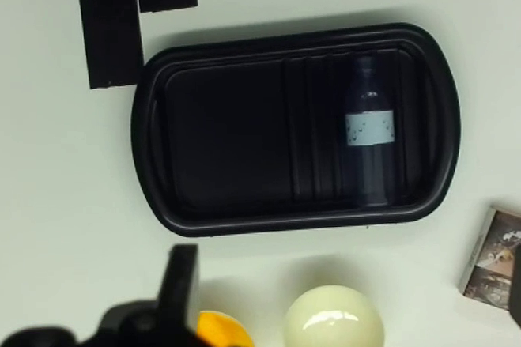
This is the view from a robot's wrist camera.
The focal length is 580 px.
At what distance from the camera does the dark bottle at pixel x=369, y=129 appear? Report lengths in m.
Roughly 0.441 m from the viewpoint.
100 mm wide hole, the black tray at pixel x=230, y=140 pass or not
no
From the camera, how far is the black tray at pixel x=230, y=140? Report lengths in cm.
About 49.3 cm.
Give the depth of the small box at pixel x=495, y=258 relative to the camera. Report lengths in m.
Somewhere near 0.464 m.
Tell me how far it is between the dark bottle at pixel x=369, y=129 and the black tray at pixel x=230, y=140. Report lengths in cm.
That's roughly 11.9 cm.
